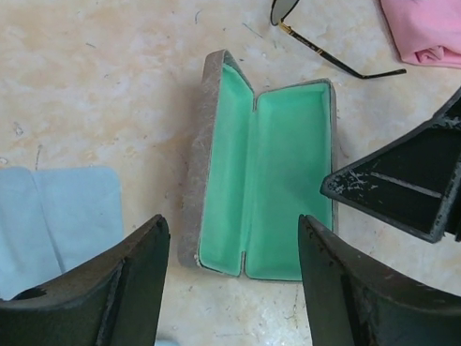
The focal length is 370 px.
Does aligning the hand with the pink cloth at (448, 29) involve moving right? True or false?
true
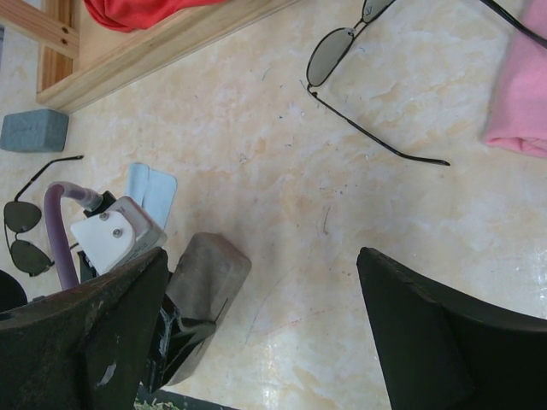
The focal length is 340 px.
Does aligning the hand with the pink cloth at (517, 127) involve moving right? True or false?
true
